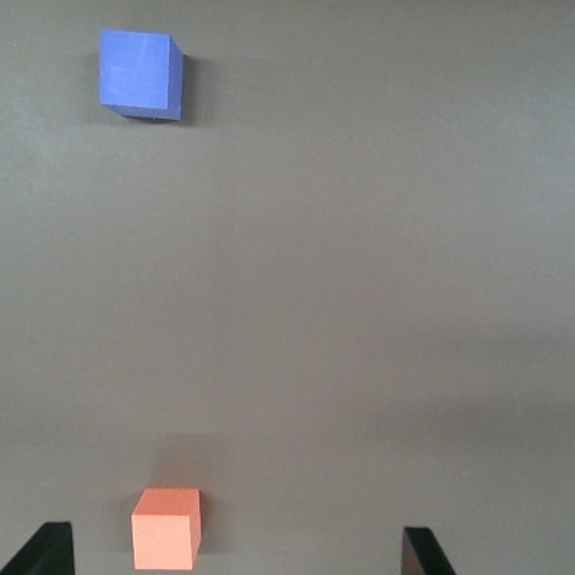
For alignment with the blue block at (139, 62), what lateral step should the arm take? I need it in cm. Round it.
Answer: 11 cm left
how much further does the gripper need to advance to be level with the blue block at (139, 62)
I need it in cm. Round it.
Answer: 35 cm
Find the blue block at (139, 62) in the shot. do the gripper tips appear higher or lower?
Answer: lower
